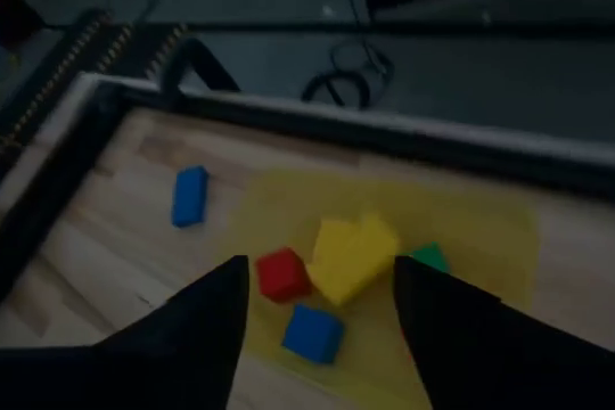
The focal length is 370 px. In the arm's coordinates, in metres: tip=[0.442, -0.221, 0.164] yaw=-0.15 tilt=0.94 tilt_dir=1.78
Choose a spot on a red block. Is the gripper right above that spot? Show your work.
Red block: at (284, 284)
Where the gripper would land: (417, 345)
Offset right in the image ≈ -0.082 m
Offset up in the image ≈ 0.043 m
Image right, in the arm's axes = (cos(yaw), sin(yaw)) = (cos(-0.15), sin(-0.15)) = (0.989, -0.149)
Image up, in the arm's axes = (-sin(yaw), cos(yaw)) = (0.149, 0.989)
Move = offset right × image right + offset up × image up = -0.082 × (0.989, -0.149) + 0.043 × (0.149, 0.989) = (-0.075, 0.055) m
Target = tip + move = (0.442, -0.221) + (-0.075, 0.055) = (0.367, -0.166) m
Distance to move = √((-0.075)² + 0.055²) = 0.093 m
Lined up (within 0.02 m)? 0.093 ≥ 0.02, so no
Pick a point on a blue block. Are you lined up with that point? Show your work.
Blue block: at (314, 330)
Where the gripper would land: (417, 345)
Offset right in the image ≈ -0.060 m
Offset up in the image ≈ 0.008 m
Image right, in the arm's axes = (cos(yaw), sin(yaw)) = (cos(-0.15), sin(-0.15)) = (0.989, -0.149)
Image up, in the arm's axes = (-sin(yaw), cos(yaw)) = (0.149, 0.989)
Move = offset right × image right + offset up × image up = -0.060 × (0.989, -0.149) + 0.008 × (0.149, 0.989) = (-0.058, 0.017) m
Target = tip + move = (0.442, -0.221) + (-0.058, 0.017) = (0.384, -0.204) m
Distance to move = √((-0.058)² + 0.017²) = 0.060 m
Lined up (within 0.02 m)? 0.060 ≥ 0.02, so no
